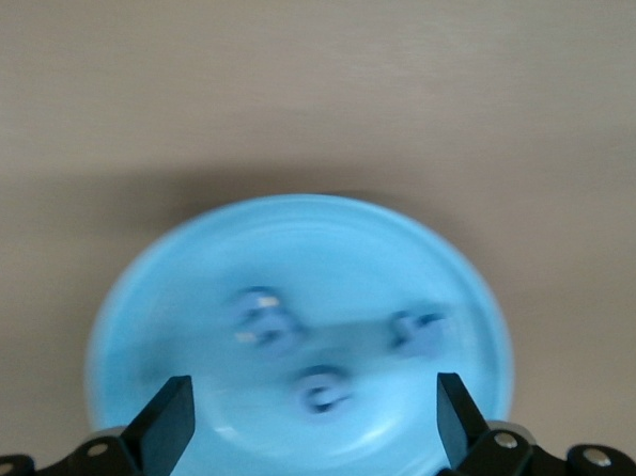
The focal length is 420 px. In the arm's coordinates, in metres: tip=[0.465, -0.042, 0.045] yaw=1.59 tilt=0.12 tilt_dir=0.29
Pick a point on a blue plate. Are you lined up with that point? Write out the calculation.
Blue plate: pixel (312, 313)
Going straight down, the gripper lands at: (317, 327)
Error right in the image: about -0.002 m
Error up in the image: about 0.008 m
Image right, in the arm's axes = (cos(yaw), sin(yaw)) = (cos(1.59), sin(1.59)) = (-0.019, 1.000)
Image up, in the arm's axes = (-sin(yaw), cos(yaw)) = (-1.000, -0.019)
Move = error right * image right + error up * image up = -0.002 * (-0.019, 1.000) + 0.008 * (-1.000, -0.019) = (-0.008, -0.002) m
Goal = tip + move = (0.465, -0.042) + (-0.008, -0.002) = (0.457, -0.044) m
Distance to move = sqrt((-0.008)^2 + (-0.002)^2) = 0.008 m
Lined up (within 0.02 m)? 0.008 < 0.02, so yes
